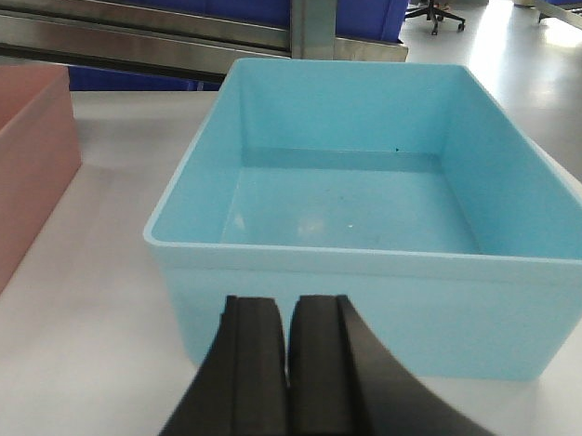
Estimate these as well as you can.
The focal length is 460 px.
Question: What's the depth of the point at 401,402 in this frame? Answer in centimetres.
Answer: Depth: 7.4 cm.

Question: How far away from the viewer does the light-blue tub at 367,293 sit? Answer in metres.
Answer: Around 0.254 m.

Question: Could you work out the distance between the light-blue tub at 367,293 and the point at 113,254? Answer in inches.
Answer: 9.2 in or so.

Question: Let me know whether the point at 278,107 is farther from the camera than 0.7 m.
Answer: no

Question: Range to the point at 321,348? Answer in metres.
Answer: Its depth is about 0.097 m.

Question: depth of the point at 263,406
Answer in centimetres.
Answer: 8.0 cm or so.

